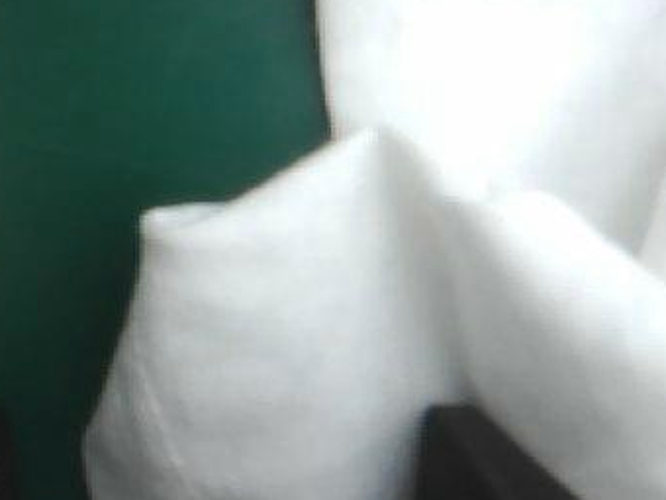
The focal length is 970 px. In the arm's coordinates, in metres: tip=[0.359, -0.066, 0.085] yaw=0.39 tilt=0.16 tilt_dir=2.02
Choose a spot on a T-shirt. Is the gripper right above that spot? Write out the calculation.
T-shirt: at (265, 330)
Where the gripper would land: (230, 475)
Offset right in the picture ≈ 0.004 m
Offset up in the picture ≈ 0.021 m
Picture right, in the arm's axes = (cos(yaw), sin(yaw)) = (cos(0.39), sin(0.39)) = (0.925, 0.380)
Picture up, in the arm's axes = (-sin(yaw), cos(yaw)) = (-0.380, 0.925)
Move = offset right × picture right + offset up × picture up = 0.004 × (0.925, 0.380) + 0.021 × (-0.380, 0.925) = (-0.004, 0.021) m
Target = tip + move = (0.359, -0.066) + (-0.004, 0.021) = (0.355, -0.045) m
Distance to move = √((-0.004)² + 0.021²) = 0.021 m
Lined up (within 0.02 m)? 0.021 ≥ 0.02, so no
